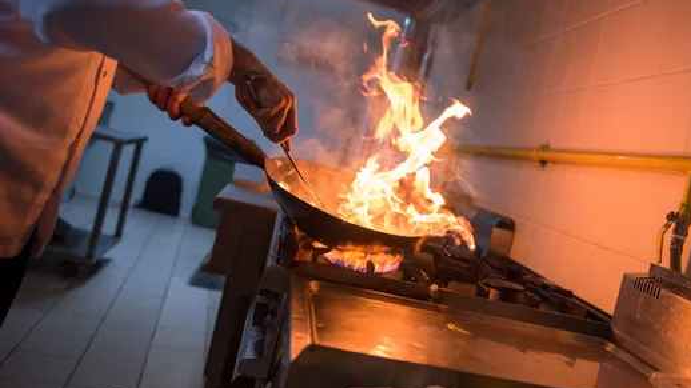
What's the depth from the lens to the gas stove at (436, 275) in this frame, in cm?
132.9cm
